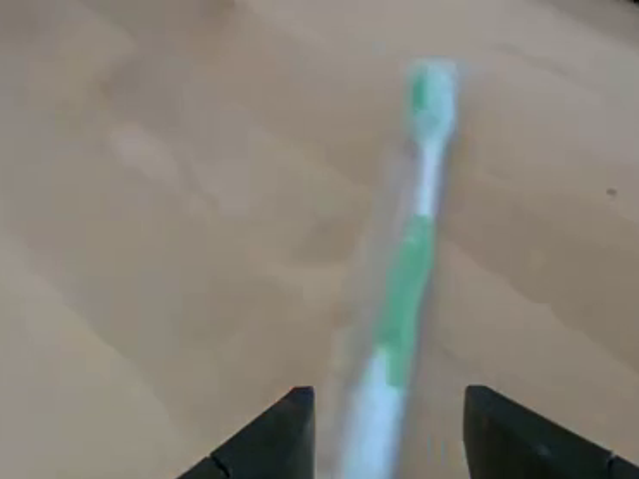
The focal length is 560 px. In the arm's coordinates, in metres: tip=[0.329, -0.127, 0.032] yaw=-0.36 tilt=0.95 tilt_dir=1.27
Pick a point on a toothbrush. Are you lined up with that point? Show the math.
Toothbrush: at (374, 416)
Spot straight below the gripper: (387, 469)
Error right in the image ≈ -0.003 m
Error up in the image ≈ 0.014 m
Image right, in the arm's axes = (cos(yaw), sin(yaw)) = (cos(-0.36), sin(-0.36)) = (0.936, -0.352)
Image up, in the arm's axes = (-sin(yaw), cos(yaw)) = (0.352, 0.936)
Move = error right × image right + error up × image up = -0.003 × (0.936, -0.352) + 0.014 × (0.352, 0.936) = (0.002, 0.014) m
Goal = tip + move = (0.329, -0.127) + (0.002, 0.014) = (0.331, -0.113) m
Distance to move = √(0.002² + 0.014²) = 0.014 m
Lined up (within 0.02 m)? 0.014 < 0.02, so yes
